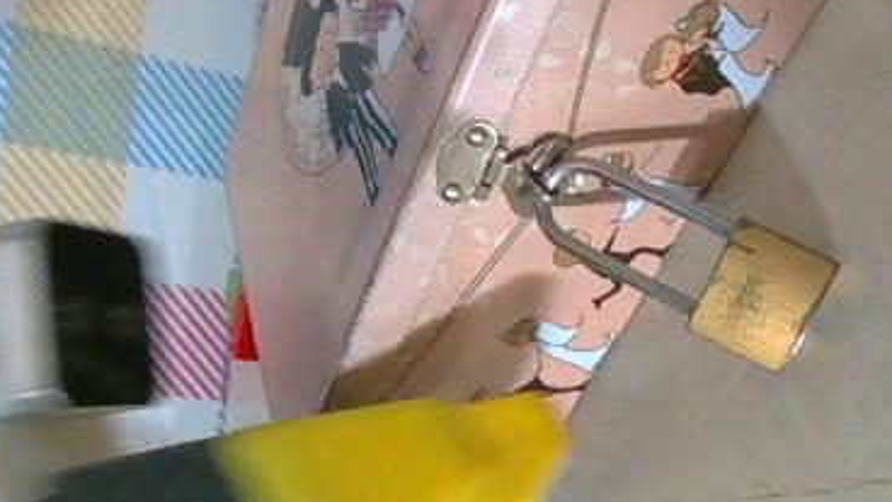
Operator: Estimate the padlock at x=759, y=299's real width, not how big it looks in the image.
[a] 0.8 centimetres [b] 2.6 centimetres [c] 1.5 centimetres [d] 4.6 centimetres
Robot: b
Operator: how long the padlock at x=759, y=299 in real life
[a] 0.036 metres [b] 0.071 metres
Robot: b
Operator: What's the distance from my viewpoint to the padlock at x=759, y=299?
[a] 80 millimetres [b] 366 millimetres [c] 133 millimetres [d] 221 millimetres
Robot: d
